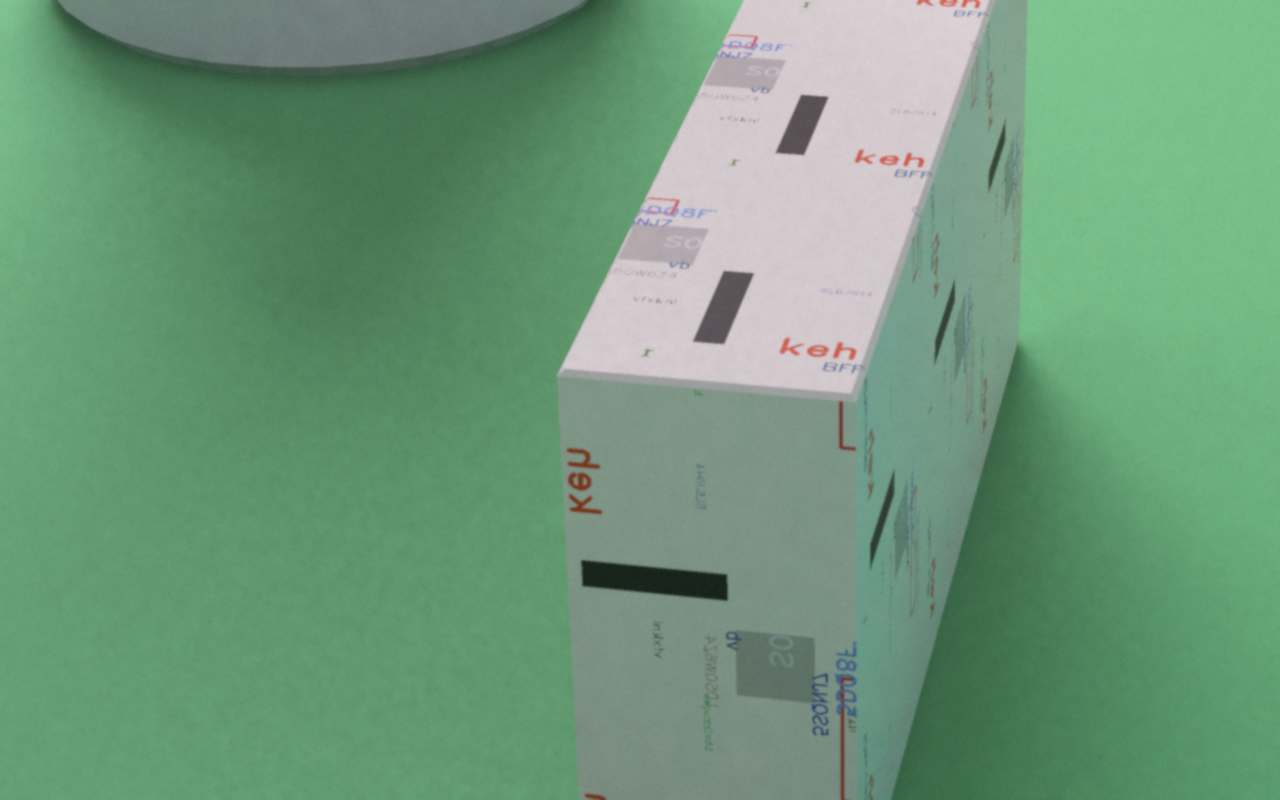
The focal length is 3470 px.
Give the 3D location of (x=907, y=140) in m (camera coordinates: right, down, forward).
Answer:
(0.039, -0.038, 0.511)

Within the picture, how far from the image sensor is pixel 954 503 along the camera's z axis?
0.560 metres

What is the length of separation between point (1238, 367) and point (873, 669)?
0.163 m

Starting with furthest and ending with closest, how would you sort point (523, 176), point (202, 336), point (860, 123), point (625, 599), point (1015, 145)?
point (523, 176) → point (202, 336) → point (1015, 145) → point (860, 123) → point (625, 599)

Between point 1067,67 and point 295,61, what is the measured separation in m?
0.164

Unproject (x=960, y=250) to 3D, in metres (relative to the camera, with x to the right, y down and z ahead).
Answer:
(0.050, -0.023, 0.539)

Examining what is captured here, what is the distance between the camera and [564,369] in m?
0.456

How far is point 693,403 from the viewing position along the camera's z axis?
1.487 feet

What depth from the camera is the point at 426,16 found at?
2.417 feet

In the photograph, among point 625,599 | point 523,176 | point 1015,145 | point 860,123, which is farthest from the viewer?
point 523,176

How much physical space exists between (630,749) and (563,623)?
0.077 meters

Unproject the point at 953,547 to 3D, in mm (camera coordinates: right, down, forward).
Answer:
(51, 24, 564)

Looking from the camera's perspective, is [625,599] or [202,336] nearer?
[625,599]

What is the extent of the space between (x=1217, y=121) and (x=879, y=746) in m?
0.252

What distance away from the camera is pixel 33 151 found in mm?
716

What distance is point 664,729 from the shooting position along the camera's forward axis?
0.481m

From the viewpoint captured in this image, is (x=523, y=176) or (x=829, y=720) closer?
(x=829, y=720)

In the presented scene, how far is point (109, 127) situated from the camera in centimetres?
72.5

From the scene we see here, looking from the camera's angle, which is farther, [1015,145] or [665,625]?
[1015,145]

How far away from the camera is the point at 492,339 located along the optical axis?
641 mm

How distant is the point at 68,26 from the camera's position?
2.529 feet

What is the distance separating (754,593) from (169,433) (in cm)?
18.0

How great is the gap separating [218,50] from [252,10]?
13mm
